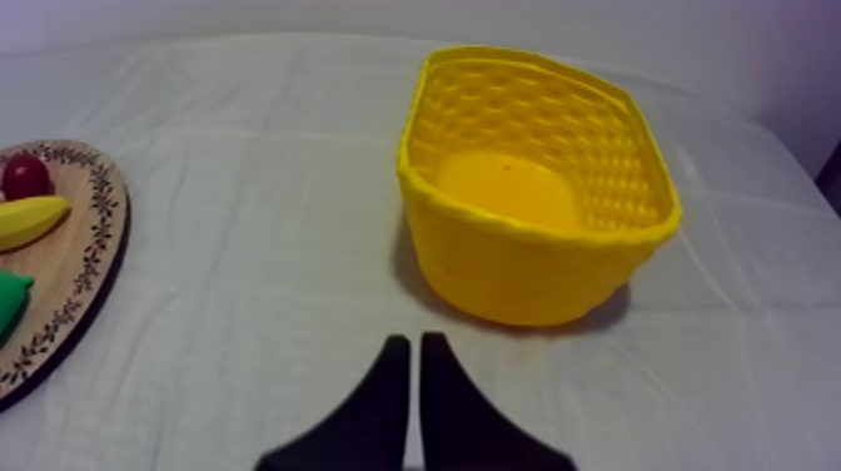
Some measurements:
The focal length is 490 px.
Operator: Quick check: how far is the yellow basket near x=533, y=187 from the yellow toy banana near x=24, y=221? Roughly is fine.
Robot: Roughly 43 centimetres in a straight line.
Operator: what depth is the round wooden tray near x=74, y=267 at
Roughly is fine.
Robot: Estimated at 28 centimetres.
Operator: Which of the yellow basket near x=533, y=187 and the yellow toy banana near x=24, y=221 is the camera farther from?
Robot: The farther one is the yellow basket.
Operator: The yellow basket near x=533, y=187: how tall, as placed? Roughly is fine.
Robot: Its top is 10 centimetres up.
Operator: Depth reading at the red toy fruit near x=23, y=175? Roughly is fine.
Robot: Roughly 29 centimetres from the viewpoint.
